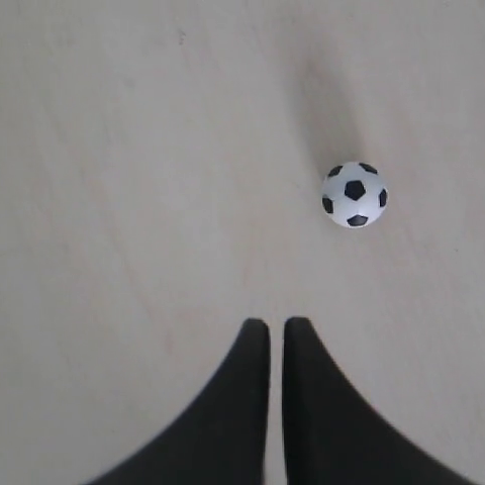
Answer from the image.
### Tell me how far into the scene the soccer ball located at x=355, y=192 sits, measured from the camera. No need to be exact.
25 centimeters

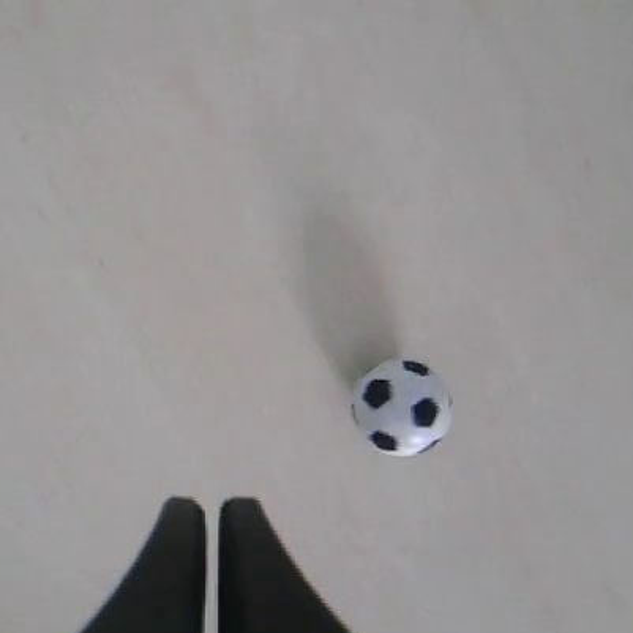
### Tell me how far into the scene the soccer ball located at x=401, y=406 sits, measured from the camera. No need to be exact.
28 centimeters

